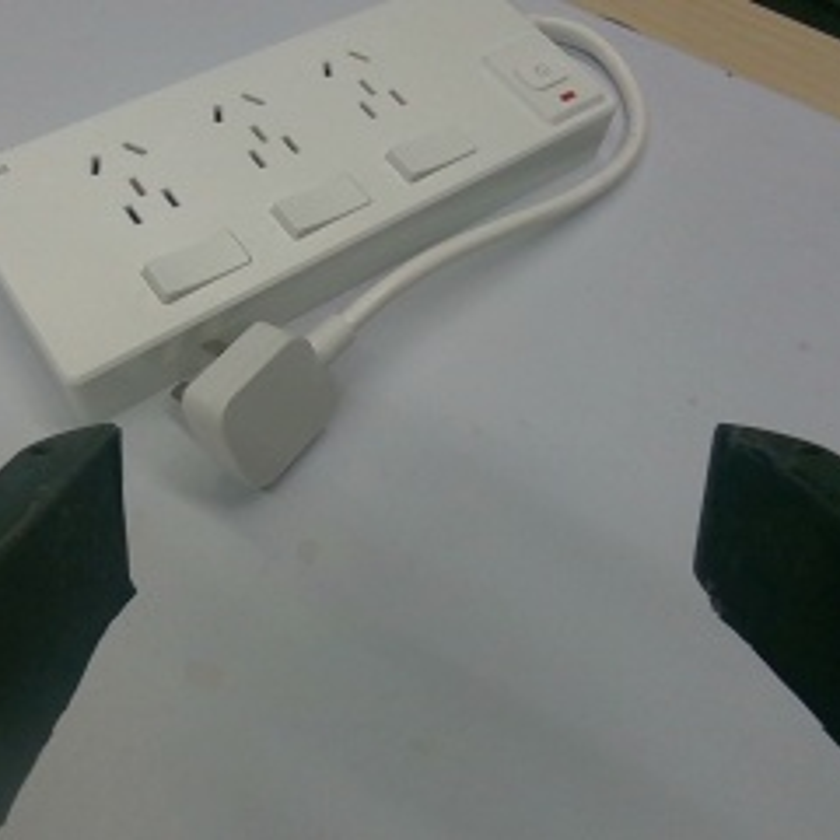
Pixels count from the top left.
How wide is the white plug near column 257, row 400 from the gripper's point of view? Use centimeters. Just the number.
4

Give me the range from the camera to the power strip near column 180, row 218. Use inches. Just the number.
9

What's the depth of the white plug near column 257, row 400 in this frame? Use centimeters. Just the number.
20

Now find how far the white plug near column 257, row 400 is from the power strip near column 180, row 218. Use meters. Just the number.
0.07

